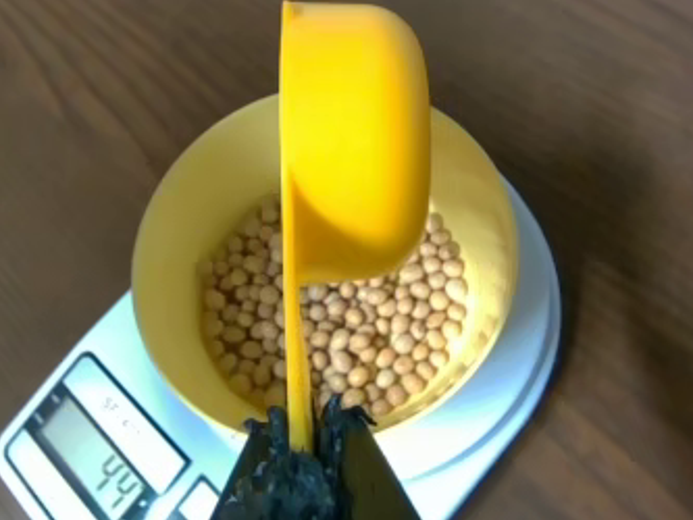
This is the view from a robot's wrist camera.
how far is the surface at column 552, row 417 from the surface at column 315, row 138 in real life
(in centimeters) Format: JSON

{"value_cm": 18.0}

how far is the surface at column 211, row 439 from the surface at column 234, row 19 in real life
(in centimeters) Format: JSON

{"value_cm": 22.7}

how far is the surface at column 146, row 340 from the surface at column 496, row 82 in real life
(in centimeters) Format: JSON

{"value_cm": 20.4}

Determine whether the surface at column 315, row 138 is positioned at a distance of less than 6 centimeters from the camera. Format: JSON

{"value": false}

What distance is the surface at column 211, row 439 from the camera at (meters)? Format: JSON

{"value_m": 0.248}

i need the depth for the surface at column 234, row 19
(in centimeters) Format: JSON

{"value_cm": 36.0}

